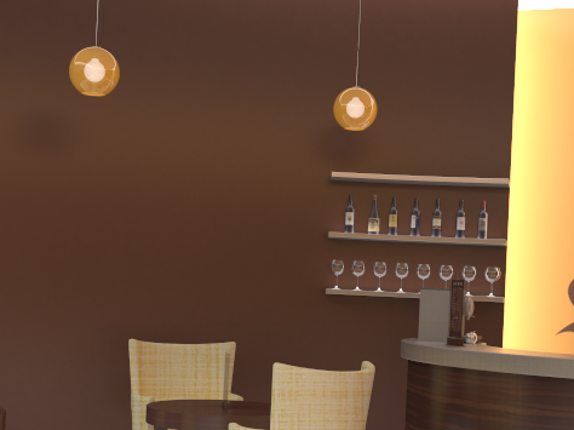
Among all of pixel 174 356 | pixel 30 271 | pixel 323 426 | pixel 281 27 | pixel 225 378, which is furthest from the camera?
pixel 281 27

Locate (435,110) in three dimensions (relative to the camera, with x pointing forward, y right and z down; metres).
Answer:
(8.21, 1.13, -0.79)

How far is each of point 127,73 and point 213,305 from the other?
1.83 metres

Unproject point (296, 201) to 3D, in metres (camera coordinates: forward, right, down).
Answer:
(8.19, 0.07, -0.10)

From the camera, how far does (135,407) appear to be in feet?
22.2

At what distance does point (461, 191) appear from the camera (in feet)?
26.7

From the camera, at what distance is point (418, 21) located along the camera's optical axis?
8278 mm

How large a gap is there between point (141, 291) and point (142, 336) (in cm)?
33

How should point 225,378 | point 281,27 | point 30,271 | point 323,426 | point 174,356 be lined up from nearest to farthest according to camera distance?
point 323,426
point 225,378
point 174,356
point 30,271
point 281,27

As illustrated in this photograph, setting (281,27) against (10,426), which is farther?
(281,27)

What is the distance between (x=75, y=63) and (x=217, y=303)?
236 cm

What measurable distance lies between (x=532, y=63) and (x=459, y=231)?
5.93ft

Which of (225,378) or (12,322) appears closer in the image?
(225,378)

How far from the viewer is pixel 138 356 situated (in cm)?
702

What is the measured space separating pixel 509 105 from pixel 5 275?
3909 mm

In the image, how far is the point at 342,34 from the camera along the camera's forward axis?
830 centimetres

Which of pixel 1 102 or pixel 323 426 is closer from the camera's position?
pixel 323 426

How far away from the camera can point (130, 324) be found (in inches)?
313

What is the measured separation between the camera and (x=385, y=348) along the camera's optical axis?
26.6ft

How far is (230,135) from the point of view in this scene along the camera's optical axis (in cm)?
818

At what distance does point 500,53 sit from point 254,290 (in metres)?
2.58

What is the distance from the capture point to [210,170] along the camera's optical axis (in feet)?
26.7

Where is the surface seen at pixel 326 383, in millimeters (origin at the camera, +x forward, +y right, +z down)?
(5251, 194, 830)
